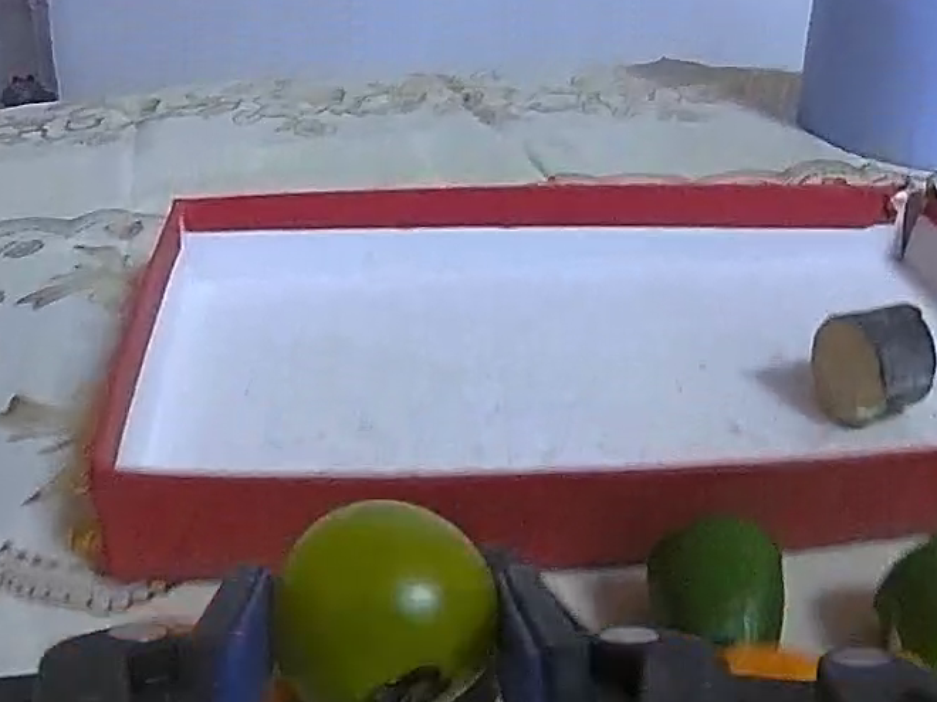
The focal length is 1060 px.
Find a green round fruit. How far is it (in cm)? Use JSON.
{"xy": [384, 631], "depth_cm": 13.4}
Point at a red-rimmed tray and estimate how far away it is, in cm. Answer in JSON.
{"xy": [564, 369], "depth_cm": 35.0}
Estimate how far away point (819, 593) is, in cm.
24.8
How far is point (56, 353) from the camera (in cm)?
36.3
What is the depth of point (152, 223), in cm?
47.9
